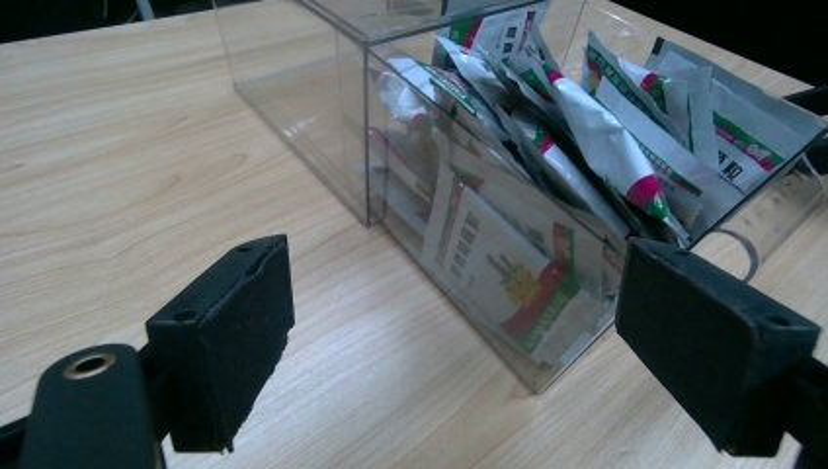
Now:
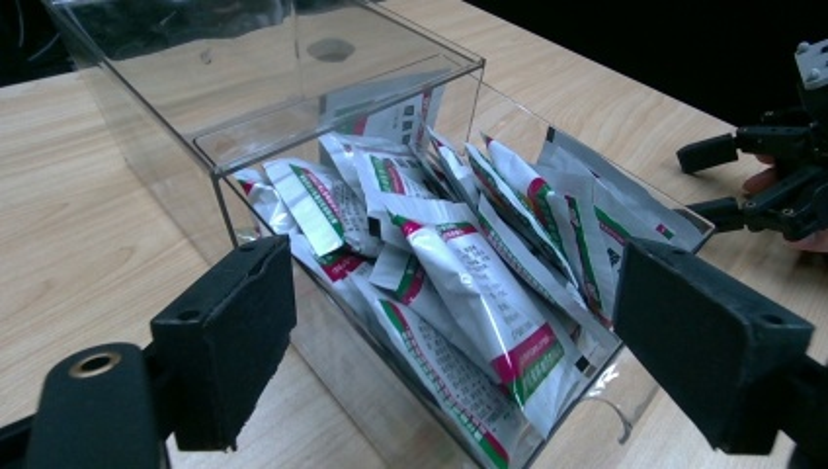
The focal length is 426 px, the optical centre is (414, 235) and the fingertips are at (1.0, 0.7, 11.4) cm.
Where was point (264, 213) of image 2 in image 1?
[390, 99]
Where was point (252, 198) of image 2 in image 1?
[379, 86]
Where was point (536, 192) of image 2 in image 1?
[649, 84]
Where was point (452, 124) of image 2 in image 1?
[552, 41]
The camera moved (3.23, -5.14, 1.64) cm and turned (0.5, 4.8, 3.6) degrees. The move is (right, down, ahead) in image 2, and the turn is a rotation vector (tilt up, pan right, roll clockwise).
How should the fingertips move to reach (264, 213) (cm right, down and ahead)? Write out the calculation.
Match in image 1: (390, 99)
Lens distortion: small
With the camera's turn undone = (390, 99) rotated by (-0.5, -4.8, -3.6) degrees = (346, 105)
Parallax in y = 105 - 213 = -108 px
Pixels from centre = 105 - 235 = -130 px
Depth = (focal length · move down - pixels from centre · move ahead) / parallax = (426 · (-5.14) - (-130) · 1.64) / (-108) = (-2189.64 - (-213.2)) / (-108) = -1976.44 / (-108) = 18.3 cm
Right of the camera = (x - centre x) · depth / focal length = (264 - 414) · 18.3 / 426 = -6.4 cm
Down from the camera = (y - centre y) · depth / focal length = (213 - 235) · 18.3 / 426 = -0.9 cm
Offset = (right, down, depth) - fingertips = (-6.4, -0.9, 18.3) - (1.0, 0.7, 11.4) = (-7.4, -1.6, 6.9) cm
Between the fingers? no
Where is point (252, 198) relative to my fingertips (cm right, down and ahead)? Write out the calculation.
Match in image 1: (379, 86)
Lens distortion: small
With the camera's turn undone = (379, 86) rotated by (-0.5, -4.8, -3.6) degrees = (334, 92)
Parallax in y = 92 - 198 = -106 px
Pixels from centre = 92 - 235 = -143 px
Depth = (focal length · move down - pixels from centre · move ahead) / parallax = (426 · (-5.14) - (-143) · 1.64) / (-106) = (-2189.64 - (-234.52)) / (-106) = -1955.12 / (-106) = 18.4 cm
Right of the camera = (x - centre x) · depth / focal length = (252 - 414) · 18.4 / 426 = -7.0 cm
Down from the camera = (y - centre y) · depth / focal length = (198 - 235) · 18.4 / 426 = -1.6 cm
Offset = (right, down, depth) - fingertips = (-7.0, -1.6, 18.4) - (1.0, 0.7, 11.4) = (-8.0, -2.3, 7.0) cm
Between the fingers? no
